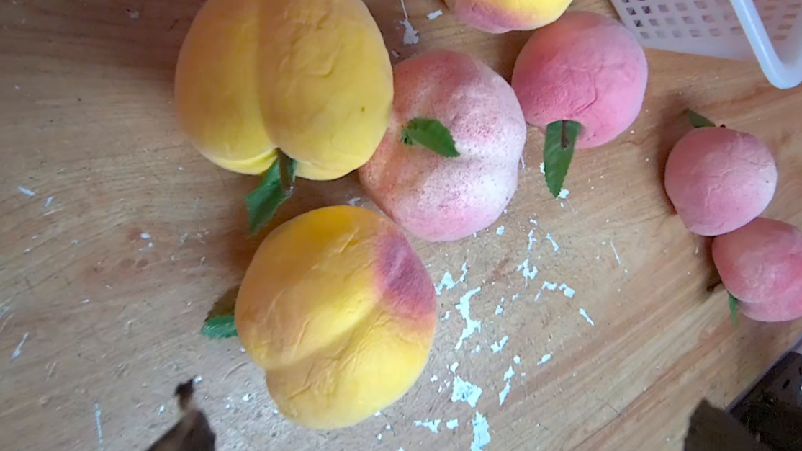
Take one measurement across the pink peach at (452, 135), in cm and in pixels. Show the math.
True size ≈ 7.6 cm
Edge pixels: (419, 237), (477, 60)
Size in the image = √((477 − 419)² + (237 − 60)²) = 186 px
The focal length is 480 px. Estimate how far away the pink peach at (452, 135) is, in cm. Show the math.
Distance from the camera = focal length × true size / size in the image = 480 × 7.6 / 186 = 19.6 cm
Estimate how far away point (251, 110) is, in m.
0.16
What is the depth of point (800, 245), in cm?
38.0
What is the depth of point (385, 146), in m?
0.21
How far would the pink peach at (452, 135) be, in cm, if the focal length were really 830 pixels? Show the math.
Distance from the camera = focal length × true size / size in the image = 830 × 7.6 / 186 = 33.9 cm
